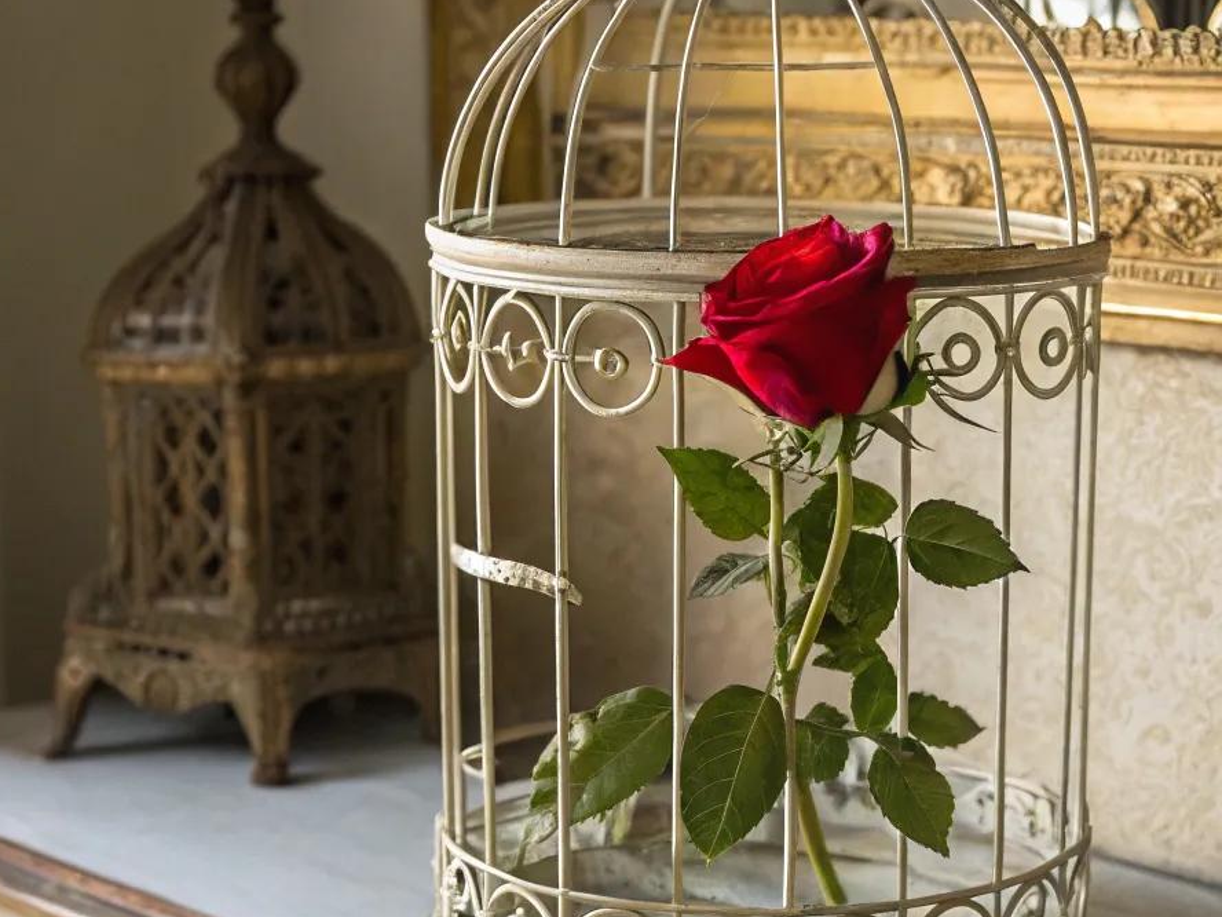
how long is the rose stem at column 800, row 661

Approx. 16 cm

